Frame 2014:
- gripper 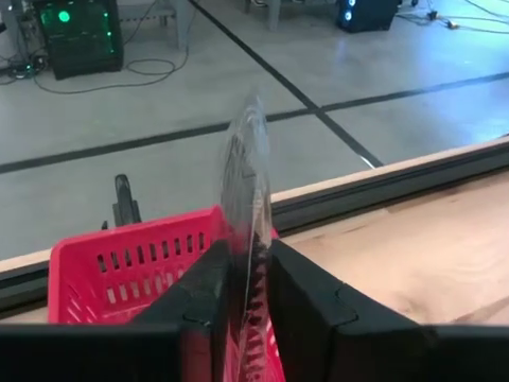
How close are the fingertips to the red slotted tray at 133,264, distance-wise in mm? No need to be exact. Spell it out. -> One hundred millimetres
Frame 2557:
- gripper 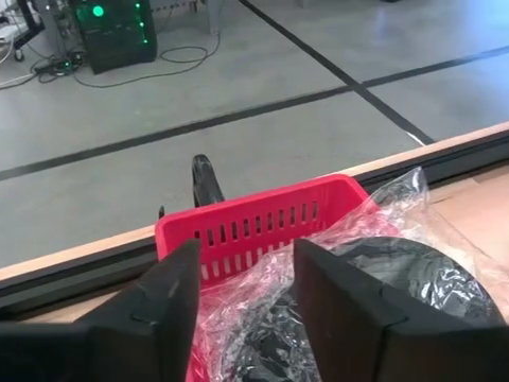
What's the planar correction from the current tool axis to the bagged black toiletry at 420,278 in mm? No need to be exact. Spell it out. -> Sixty-seven millimetres to the right; twenty millimetres down
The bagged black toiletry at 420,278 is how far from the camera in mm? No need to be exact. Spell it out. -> One hundred thirty-one millimetres
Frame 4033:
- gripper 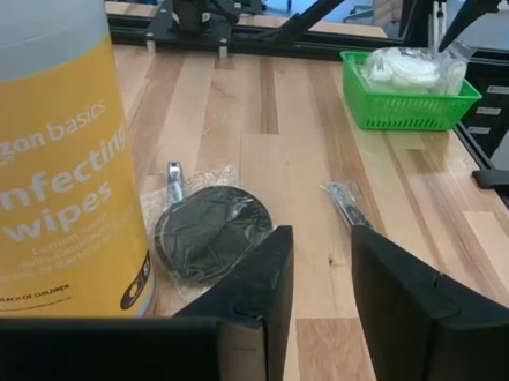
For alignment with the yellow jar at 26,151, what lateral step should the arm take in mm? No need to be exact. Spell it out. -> One hundred five millimetres to the left
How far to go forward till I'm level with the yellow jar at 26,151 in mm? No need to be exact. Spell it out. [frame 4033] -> Thirty millimetres
